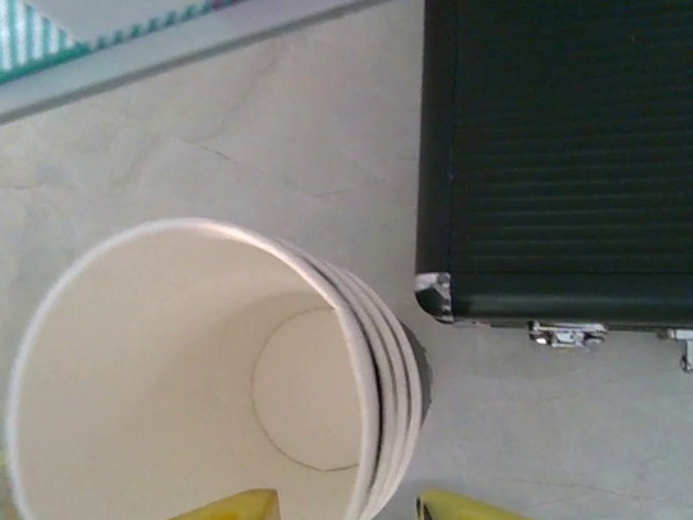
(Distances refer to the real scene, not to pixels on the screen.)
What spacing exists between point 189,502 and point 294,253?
0.092 meters

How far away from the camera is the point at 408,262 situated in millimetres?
280

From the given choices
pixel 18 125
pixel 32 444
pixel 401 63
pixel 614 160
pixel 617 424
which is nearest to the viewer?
pixel 32 444

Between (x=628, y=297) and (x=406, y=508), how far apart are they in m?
0.139

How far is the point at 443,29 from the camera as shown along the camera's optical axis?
0.735ft

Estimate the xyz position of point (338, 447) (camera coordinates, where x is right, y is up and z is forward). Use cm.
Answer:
(-0.4, -8.0, 25.0)

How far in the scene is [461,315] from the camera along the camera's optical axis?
0.208 meters

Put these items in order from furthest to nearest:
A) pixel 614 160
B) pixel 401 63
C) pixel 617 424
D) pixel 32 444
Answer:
pixel 401 63, pixel 617 424, pixel 614 160, pixel 32 444

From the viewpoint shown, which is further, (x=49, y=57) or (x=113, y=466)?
(x=49, y=57)

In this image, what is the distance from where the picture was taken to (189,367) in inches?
8.11

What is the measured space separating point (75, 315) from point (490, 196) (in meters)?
0.136

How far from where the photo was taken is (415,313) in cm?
27.5

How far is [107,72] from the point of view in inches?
14.28

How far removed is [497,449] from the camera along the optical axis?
25.5cm

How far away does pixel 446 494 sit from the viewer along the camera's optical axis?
0.085 m

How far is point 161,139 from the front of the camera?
33.2 cm

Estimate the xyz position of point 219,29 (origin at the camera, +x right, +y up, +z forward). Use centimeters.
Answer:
(-7.2, 13.0, 34.4)

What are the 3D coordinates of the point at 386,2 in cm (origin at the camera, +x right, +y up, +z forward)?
(2.0, 12.8, 30.4)

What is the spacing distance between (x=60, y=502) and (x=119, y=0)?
0.943ft

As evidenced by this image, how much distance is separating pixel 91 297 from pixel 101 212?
193 millimetres

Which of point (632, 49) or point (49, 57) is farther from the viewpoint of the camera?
point (49, 57)

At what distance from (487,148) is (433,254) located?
41 mm

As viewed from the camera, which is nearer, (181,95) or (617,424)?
(617,424)
